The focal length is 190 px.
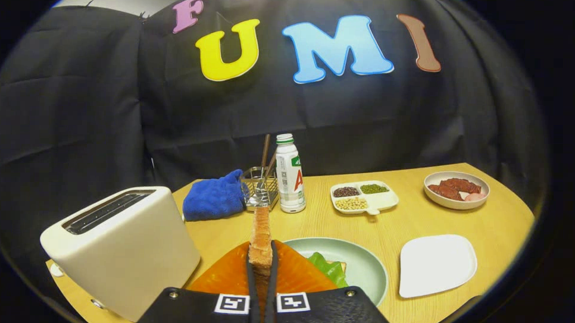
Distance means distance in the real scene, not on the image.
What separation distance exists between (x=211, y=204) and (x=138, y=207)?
0.274m

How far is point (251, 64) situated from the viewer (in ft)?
2.126

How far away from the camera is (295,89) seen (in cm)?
63.8

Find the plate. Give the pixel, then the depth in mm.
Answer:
(362, 265), 230 mm

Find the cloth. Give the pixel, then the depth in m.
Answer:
(213,197), 0.446 m

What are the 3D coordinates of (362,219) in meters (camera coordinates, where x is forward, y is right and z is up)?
(0.380, 0.164, -0.140)

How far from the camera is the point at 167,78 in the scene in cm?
73.9

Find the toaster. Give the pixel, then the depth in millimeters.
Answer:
(124, 247), 127 millimeters

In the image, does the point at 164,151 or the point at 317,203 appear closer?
the point at 317,203

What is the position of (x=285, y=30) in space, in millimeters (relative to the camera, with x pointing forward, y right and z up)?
(584, 13, 577)

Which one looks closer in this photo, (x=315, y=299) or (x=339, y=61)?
(x=315, y=299)

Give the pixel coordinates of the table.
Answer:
[472, 220]

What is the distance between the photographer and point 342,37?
53.5 centimetres

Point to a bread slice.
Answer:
(260,238)

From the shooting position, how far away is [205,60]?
684 mm

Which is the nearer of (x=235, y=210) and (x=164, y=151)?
(x=235, y=210)

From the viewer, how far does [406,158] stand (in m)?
0.626

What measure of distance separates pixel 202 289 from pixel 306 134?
2.078ft

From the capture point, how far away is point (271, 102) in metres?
0.668

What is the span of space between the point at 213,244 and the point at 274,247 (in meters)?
0.272

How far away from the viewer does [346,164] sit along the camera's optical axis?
2.193 ft

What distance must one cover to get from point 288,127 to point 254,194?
32.0 centimetres
